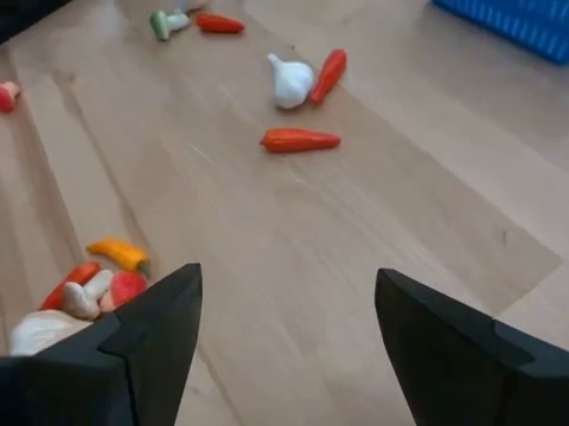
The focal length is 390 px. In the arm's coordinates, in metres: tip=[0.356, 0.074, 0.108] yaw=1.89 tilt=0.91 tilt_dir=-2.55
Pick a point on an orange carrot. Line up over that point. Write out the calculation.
Orange carrot: pixel (334, 64)
Where the gripper would land: (345, 349)
Offset right in the picture ≈ 0.015 m, ignoring height (the point only appears left of the landing spot because of the viewpoint)
Offset up in the picture ≈ 0.211 m
Picture right, in the arm's axes = (cos(yaw), sin(yaw)) = (cos(1.89), sin(1.89)) = (-0.314, 0.949)
Picture up, in the arm's axes = (-sin(yaw), cos(yaw)) = (-0.949, -0.314)
Move = offset right × picture right + offset up × picture up = 0.015 × (-0.314, 0.949) + 0.211 × (-0.949, -0.314) = (-0.205, -0.052) m
New position = tip + move = (0.356, 0.074) + (-0.205, -0.052) = (0.151, 0.022) m
Length of the move = √((-0.205)² + (-0.052)²) = 0.211 m
Lined up before moving (within 0.02 m)? 0.211 ≥ 0.02, so no
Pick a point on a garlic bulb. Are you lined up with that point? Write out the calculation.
Garlic bulb: pixel (293, 72)
Where the gripper would land: (345, 349)
Offset right in the picture ≈ -0.014 m
Offset up in the picture ≈ 0.192 m
Picture right, in the arm's axes = (cos(yaw), sin(yaw)) = (cos(1.89), sin(1.89)) = (-0.314, 0.949)
Picture up, in the arm's axes = (-sin(yaw), cos(yaw)) = (-0.949, -0.314)
Move = offset right × picture right + offset up × picture up = -0.014 × (-0.314, 0.949) + 0.192 × (-0.949, -0.314) = (-0.178, -0.074) m
New position = tip + move = (0.356, 0.074) + (-0.178, -0.074) = (0.178, 0.000) m
Length of the move = √((-0.178)² + (-0.074)²) = 0.193 m
Lined up (within 0.02 m)? 0.193 ≥ 0.02, so no
